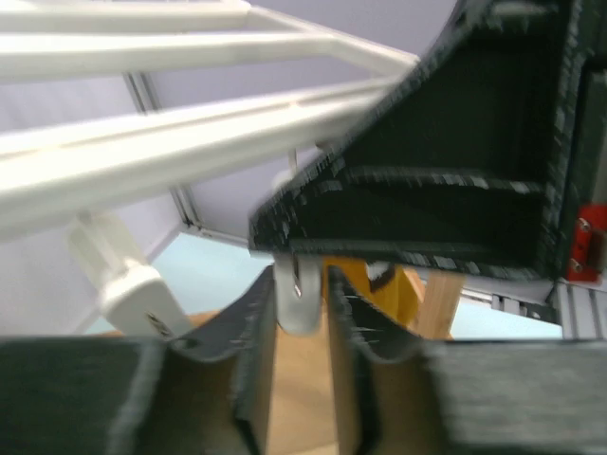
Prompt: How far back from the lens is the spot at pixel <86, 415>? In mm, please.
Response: 31

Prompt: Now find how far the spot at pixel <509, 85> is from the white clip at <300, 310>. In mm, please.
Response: 93

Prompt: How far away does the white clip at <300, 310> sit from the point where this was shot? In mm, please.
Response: 132

